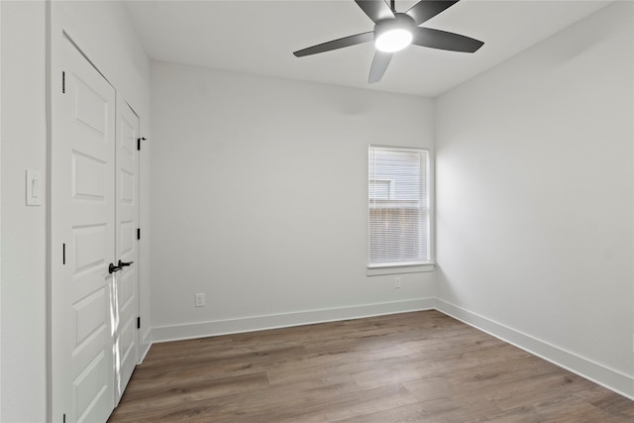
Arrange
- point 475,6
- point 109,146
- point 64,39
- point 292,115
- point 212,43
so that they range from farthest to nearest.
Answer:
point 292,115 → point 212,43 → point 475,6 → point 109,146 → point 64,39

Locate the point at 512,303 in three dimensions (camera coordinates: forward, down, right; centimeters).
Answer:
(297, 92, 196)

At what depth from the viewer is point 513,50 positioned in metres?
2.82

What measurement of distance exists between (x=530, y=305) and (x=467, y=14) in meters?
2.62

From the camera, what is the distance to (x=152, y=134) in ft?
9.84

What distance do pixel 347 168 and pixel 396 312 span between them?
195cm

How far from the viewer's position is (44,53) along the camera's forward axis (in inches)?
46.7

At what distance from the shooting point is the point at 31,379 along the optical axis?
43.1 inches

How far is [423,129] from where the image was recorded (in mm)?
4016

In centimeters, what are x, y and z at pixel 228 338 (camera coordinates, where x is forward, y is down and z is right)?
(310, 132, -93)

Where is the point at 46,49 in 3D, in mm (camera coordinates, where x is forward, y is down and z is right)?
(1195, -655, -1092)

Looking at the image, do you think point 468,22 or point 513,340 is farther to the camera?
point 513,340

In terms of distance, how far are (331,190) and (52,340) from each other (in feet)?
9.20

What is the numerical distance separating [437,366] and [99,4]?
3.50 metres

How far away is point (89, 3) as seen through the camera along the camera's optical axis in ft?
5.18

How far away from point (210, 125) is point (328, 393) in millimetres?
2749

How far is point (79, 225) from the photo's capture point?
1488 millimetres

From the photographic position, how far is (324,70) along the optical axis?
10.6 ft

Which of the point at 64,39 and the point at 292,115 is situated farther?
the point at 292,115

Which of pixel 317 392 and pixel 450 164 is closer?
pixel 317 392

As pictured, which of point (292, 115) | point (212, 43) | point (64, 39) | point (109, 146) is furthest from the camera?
point (292, 115)

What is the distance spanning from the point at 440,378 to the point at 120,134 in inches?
118

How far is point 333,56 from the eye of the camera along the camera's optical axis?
2949mm
